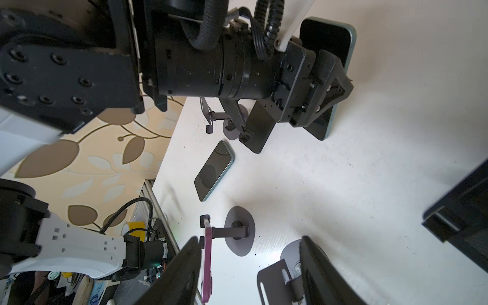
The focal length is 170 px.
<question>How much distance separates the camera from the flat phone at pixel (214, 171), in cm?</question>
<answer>Approx. 42.1 centimeters</answer>
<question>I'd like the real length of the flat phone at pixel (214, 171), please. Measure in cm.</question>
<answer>Approx. 14.8 centimeters</answer>
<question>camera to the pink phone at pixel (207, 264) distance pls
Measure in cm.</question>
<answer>Approx. 18.7 centimeters</answer>
